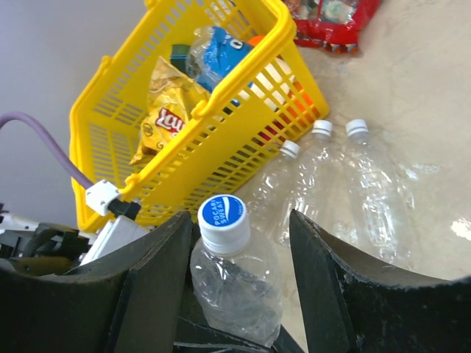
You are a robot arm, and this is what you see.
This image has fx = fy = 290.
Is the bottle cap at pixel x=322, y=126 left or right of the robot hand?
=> right
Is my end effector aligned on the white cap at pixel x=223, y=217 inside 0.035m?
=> yes
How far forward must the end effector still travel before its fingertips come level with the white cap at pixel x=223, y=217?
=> approx. 0.9cm
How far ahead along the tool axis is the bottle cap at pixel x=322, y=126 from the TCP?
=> approx. 28.4cm
